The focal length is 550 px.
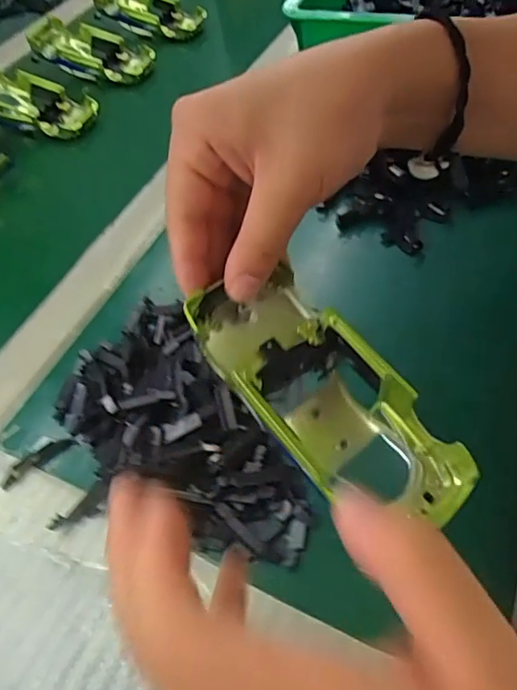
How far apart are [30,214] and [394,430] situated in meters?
0.445

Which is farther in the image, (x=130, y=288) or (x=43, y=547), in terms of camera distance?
(x=130, y=288)

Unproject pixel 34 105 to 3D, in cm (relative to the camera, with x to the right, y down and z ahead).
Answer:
(-23.1, -24.8, 57.9)

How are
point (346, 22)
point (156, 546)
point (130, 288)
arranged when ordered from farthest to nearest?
1. point (346, 22)
2. point (130, 288)
3. point (156, 546)

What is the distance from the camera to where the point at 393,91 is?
223 mm

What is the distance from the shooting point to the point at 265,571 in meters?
0.277

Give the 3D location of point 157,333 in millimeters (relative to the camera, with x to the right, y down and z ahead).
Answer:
(-65, -8, 367)

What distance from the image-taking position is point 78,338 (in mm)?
381

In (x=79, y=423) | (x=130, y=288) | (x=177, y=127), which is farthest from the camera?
(x=130, y=288)

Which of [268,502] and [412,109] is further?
[268,502]

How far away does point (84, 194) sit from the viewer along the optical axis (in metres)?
0.555

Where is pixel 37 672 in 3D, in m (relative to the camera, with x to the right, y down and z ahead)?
(-0.099, 0.147, 0.265)

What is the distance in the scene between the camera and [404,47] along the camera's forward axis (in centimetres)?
21.5

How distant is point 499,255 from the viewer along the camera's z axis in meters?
0.390

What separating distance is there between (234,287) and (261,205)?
0.123ft

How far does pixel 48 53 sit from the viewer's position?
0.609 meters

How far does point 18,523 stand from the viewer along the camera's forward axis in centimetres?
31.0

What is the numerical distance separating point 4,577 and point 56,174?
0.393 metres

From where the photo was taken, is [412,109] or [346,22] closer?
[412,109]

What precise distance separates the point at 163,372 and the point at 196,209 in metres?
0.138

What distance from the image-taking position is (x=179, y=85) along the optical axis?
0.598 meters

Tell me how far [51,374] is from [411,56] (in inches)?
11.10

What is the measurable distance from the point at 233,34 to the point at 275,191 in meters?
0.838
